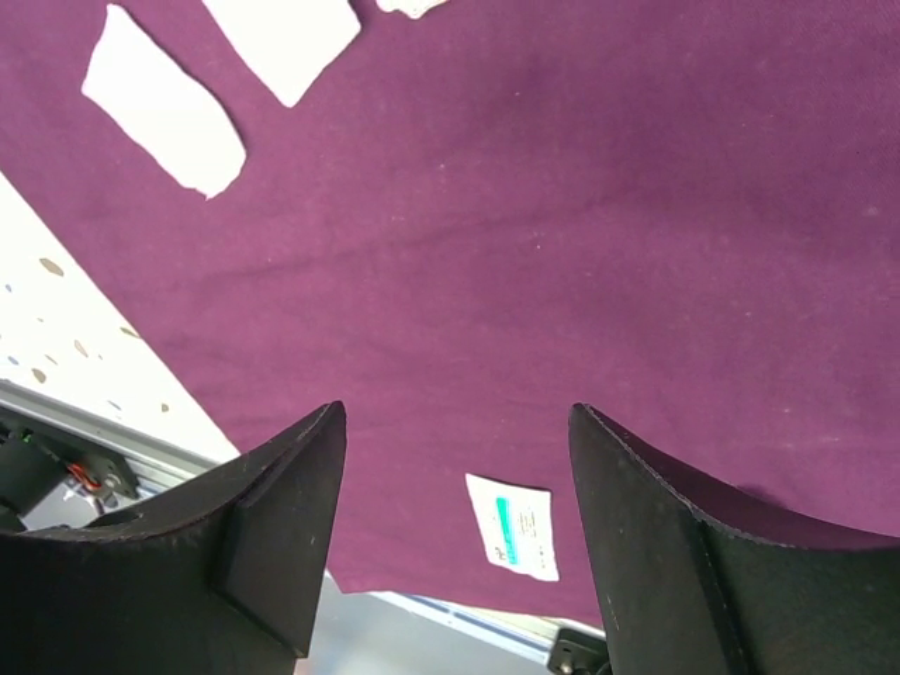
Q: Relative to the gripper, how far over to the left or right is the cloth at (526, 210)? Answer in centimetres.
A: right 2.4
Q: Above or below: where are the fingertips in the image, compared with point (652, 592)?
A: Above
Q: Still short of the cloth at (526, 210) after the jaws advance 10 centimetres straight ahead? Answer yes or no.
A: No
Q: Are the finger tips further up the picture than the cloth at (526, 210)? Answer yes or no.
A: No
